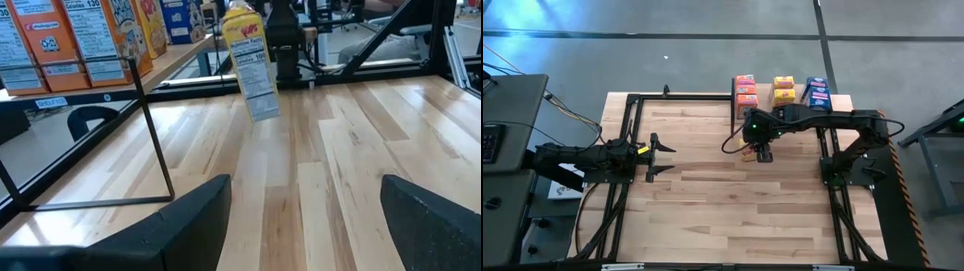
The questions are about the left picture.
how far is the held box at column 249, row 61 off the gripper centerline, left or right? (Unit: m) Format: JSON Count right as positive.
=> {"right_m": -0.048}
What's the forward offset of the held box at column 249, row 61 from the fingertips along the tool axis? (Unit: m) Format: JSON
=> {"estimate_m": 0.237}
On the wrist camera, does the arm need to shift up or down to be pointed dead at the held box at column 249, row 61? Format: JSON
=> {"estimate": "up"}
